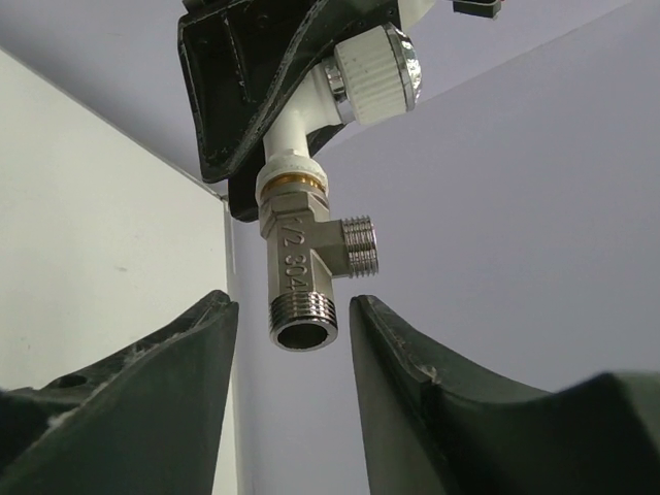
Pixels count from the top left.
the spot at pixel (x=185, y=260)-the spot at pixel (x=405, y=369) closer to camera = the spot at pixel (x=405, y=369)
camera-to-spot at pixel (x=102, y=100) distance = 761 mm
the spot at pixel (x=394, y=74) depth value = 181 mm
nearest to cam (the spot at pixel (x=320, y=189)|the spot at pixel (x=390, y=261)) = the spot at pixel (x=320, y=189)
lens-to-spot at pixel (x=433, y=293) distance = 749 mm
